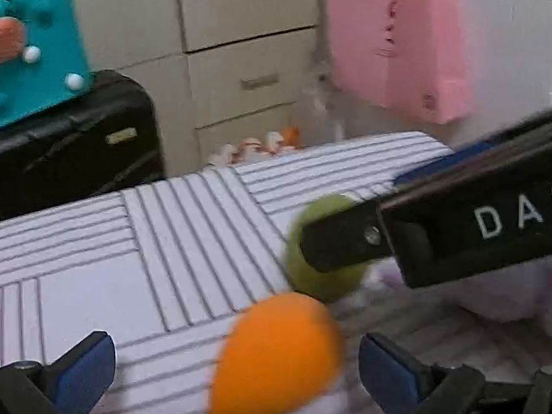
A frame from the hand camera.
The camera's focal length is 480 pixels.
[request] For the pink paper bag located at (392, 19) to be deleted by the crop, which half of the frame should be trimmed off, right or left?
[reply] right
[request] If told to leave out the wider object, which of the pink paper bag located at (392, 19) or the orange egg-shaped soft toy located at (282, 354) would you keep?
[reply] the orange egg-shaped soft toy
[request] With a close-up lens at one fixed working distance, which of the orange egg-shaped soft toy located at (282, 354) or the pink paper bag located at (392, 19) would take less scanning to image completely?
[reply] the orange egg-shaped soft toy
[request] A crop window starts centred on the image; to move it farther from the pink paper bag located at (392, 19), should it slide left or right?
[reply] left
